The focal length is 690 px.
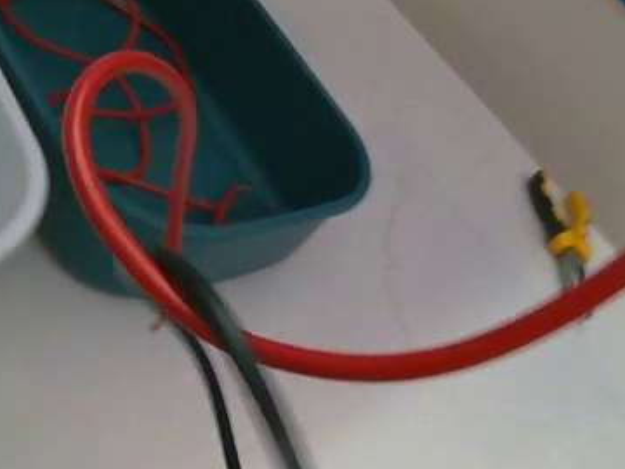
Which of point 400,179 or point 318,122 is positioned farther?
point 400,179

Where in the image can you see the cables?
[398,363]

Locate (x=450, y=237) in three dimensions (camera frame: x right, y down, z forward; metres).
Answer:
(0.094, 0.003, 0.473)

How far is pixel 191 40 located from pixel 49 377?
0.783ft

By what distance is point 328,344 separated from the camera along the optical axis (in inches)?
13.64

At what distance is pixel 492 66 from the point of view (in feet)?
2.309

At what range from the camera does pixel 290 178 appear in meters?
0.381

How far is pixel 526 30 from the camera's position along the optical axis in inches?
26.65

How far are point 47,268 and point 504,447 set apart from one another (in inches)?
9.97

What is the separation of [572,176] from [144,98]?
1.489ft

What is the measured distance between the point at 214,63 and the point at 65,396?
0.229 meters

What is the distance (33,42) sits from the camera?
36.8 cm

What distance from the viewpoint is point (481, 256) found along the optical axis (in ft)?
1.574

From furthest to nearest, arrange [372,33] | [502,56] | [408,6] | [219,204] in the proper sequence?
1. [408,6]
2. [502,56]
3. [372,33]
4. [219,204]

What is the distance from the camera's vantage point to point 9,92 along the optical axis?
0.813 ft

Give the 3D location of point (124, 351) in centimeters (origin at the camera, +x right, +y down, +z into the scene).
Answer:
(-7.9, 4.9, 28.0)

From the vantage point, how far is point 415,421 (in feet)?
1.128

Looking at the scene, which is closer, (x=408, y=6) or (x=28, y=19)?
(x=28, y=19)
